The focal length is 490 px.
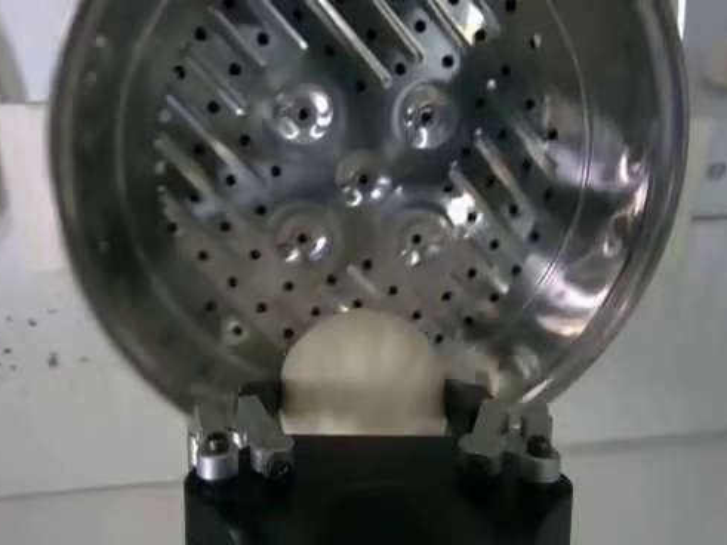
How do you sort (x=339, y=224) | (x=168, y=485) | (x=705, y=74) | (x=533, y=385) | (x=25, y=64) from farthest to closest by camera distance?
(x=168, y=485), (x=705, y=74), (x=25, y=64), (x=339, y=224), (x=533, y=385)

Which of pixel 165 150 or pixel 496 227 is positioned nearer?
pixel 165 150

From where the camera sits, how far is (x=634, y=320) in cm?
52.6

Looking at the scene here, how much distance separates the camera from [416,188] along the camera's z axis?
29.8 centimetres

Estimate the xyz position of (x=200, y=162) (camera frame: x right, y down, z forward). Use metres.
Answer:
(-0.095, -0.064, 0.279)

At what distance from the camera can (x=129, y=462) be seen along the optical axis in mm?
490

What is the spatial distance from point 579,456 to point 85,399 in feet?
1.753

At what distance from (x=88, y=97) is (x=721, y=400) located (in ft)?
2.267

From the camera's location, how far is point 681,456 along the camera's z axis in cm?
56.0

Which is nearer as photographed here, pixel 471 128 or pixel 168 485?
pixel 471 128

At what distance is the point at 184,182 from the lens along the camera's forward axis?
0.281 metres

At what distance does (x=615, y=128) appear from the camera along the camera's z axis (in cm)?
27.4

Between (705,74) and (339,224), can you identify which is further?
(705,74)

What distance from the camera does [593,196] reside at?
11.72 inches

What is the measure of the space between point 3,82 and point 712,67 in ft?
1.988

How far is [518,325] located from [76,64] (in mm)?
274

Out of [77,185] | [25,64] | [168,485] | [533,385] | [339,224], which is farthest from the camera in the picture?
[168,485]

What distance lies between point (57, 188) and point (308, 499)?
0.565ft

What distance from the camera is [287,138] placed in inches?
11.05

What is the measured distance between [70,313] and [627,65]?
1.539ft

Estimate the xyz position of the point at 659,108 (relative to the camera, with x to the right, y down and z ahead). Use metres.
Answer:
(0.144, -0.080, 0.243)

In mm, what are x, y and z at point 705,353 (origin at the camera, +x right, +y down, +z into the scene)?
(379, 90, 553)

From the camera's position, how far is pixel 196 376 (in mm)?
268
